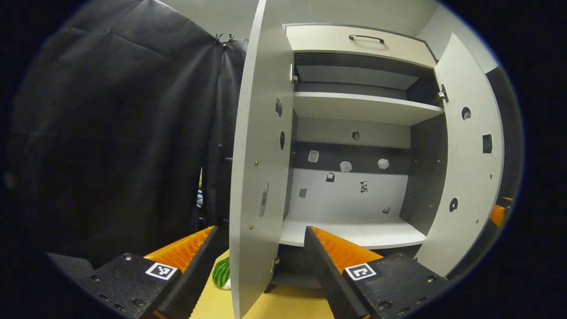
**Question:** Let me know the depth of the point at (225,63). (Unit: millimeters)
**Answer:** 783 millimeters.

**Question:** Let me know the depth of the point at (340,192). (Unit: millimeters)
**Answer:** 646 millimeters.

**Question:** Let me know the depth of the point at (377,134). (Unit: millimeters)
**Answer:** 617 millimeters.

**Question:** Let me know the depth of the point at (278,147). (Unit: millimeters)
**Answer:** 269 millimeters.

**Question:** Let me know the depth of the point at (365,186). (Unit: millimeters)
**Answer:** 622 millimeters.

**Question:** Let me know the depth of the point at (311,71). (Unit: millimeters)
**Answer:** 549 millimeters.

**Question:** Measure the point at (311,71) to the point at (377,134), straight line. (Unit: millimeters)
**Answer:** 372 millimeters.

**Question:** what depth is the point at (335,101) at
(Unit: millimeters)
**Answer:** 446 millimeters.

